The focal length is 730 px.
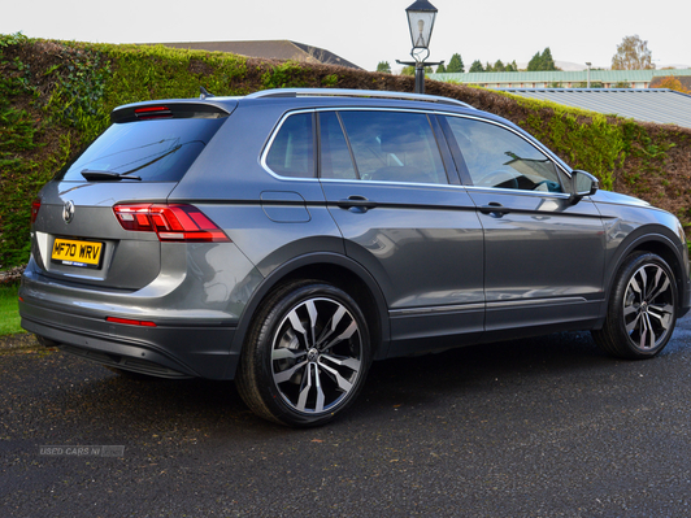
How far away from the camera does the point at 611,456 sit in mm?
3578

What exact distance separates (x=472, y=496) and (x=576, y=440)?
3.13ft

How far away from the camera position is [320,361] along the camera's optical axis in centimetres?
404

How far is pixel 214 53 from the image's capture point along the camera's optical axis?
29.9 feet

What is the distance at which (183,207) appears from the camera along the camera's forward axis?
3.54 m

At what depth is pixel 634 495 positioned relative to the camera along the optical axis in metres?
3.11

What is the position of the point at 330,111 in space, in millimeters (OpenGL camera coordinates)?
(-87, 866, -4298)

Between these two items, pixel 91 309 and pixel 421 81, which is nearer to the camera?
pixel 91 309

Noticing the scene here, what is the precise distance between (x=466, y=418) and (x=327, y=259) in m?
1.23

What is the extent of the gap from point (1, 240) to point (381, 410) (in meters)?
5.21

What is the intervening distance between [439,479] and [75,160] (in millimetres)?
2739

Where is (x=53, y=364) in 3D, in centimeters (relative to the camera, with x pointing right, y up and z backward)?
(-214, -77, -541)

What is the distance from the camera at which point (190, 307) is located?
3546 mm

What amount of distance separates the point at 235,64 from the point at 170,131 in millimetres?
5393

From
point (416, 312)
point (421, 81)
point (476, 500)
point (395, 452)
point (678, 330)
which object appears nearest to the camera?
point (476, 500)

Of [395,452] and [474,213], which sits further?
[474,213]

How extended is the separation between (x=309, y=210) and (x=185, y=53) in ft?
18.3

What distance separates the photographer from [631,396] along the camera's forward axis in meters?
4.64

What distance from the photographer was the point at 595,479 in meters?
3.29

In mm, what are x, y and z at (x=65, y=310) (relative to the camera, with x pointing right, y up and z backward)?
(-1445, -268, -3806)

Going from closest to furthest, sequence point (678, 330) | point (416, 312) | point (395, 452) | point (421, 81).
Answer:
point (395, 452)
point (416, 312)
point (678, 330)
point (421, 81)

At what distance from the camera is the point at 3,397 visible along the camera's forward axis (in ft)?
14.9
